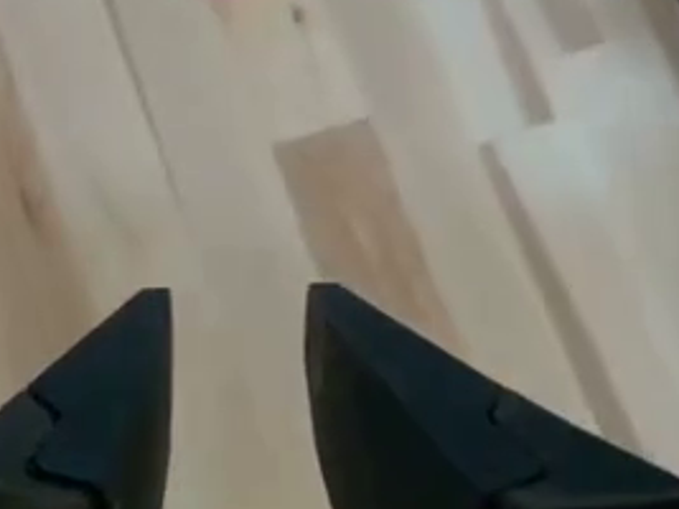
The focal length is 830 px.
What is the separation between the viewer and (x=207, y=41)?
32.3 cm

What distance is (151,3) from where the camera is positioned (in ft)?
1.03

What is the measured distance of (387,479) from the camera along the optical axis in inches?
3.22

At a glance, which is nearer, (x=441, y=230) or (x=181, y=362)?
(x=181, y=362)

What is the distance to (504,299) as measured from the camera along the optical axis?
1.178ft

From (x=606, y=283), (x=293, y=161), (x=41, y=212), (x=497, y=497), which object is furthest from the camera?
(x=606, y=283)

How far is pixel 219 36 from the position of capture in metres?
0.33

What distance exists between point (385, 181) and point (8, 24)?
16.2cm

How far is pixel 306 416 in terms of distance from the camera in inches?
12.35

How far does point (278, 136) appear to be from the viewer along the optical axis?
329 mm

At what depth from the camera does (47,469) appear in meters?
0.06

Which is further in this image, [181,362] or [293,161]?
[293,161]

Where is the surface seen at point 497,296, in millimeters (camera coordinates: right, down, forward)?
(61, 16, 358)

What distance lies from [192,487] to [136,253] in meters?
0.09

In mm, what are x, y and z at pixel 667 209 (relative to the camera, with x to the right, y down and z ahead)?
(143, -21, 403)

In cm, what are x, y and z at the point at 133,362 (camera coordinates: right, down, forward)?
(-2.0, 1.1, 7.9)

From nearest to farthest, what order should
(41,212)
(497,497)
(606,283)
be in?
(497,497) < (41,212) < (606,283)

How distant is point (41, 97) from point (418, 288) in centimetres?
16.5

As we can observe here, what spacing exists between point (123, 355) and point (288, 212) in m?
0.24

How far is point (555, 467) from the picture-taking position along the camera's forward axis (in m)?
0.07

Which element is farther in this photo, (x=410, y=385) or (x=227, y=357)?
(x=227, y=357)

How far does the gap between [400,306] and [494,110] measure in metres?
0.10

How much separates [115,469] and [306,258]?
26.3 cm
